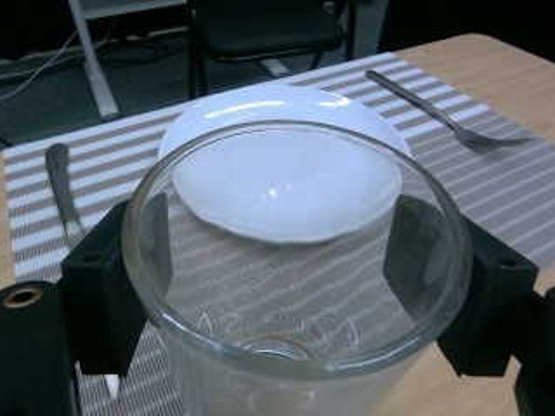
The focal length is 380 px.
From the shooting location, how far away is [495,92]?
426mm

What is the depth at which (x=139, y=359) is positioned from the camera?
0.200m

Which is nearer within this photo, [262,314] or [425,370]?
[262,314]

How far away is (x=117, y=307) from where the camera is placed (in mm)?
71

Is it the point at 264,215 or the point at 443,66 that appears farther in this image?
the point at 443,66

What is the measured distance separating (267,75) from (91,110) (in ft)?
2.361

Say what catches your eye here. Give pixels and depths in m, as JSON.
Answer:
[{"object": "knife", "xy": [61, 191], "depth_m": 0.277}]

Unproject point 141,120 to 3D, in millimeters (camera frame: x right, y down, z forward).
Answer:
(-132, -85, 355)

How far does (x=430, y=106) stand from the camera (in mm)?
388

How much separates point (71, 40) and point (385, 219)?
6.550 ft

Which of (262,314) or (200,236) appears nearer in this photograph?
(200,236)

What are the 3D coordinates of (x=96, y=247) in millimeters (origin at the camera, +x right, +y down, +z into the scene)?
(-37, 8, 73)

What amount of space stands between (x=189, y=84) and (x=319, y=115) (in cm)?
82.1

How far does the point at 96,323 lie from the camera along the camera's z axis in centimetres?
7.0

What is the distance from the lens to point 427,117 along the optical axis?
1.263 ft

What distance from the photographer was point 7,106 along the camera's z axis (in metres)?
1.383

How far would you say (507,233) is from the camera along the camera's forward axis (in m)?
0.283

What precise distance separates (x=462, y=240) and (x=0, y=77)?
1982mm
